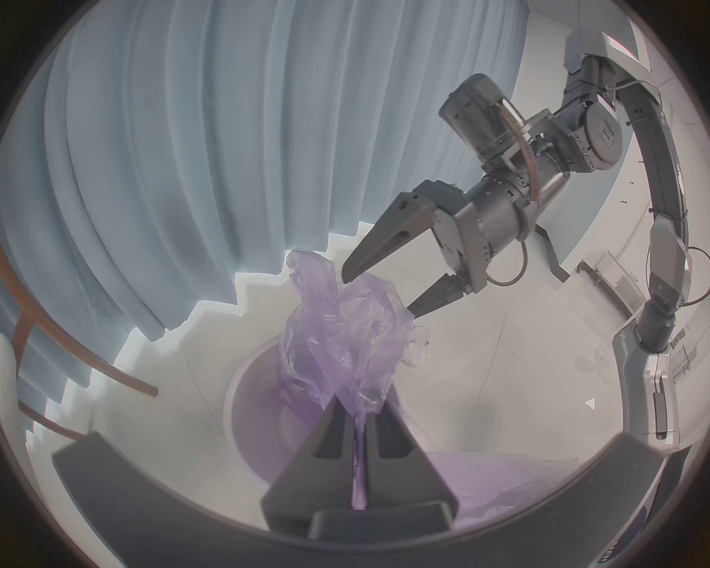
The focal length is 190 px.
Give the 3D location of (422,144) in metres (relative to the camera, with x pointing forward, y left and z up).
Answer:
(0.744, -0.317, 0.657)

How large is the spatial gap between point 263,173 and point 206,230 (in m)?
0.182

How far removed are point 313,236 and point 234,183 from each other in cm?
32.6

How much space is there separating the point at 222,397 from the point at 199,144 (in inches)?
22.28

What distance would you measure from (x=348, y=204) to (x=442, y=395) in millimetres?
707

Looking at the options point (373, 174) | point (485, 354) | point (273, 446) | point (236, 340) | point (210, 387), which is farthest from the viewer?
point (373, 174)

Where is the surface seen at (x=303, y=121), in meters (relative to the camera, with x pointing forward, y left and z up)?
(0.388, 0.132, 0.417)

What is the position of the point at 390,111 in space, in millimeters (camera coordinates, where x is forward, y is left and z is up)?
(539, -129, 624)

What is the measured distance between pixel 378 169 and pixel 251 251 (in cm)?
57.3

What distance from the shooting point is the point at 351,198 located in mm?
683

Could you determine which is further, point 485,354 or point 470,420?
point 485,354

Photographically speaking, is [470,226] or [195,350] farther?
[195,350]

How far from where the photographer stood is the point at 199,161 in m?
0.288

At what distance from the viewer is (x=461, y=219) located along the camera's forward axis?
3.72 inches

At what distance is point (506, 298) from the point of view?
2.468 ft

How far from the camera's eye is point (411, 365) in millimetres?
492

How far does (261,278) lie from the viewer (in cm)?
61.5

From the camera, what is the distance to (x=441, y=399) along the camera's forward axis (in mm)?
436

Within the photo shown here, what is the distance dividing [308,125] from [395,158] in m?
0.410

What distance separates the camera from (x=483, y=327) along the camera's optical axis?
0.621 meters

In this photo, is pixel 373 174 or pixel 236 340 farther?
pixel 373 174

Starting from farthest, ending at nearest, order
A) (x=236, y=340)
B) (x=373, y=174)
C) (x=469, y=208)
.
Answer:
(x=373, y=174)
(x=236, y=340)
(x=469, y=208)

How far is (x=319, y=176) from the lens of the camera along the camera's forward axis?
50.8cm
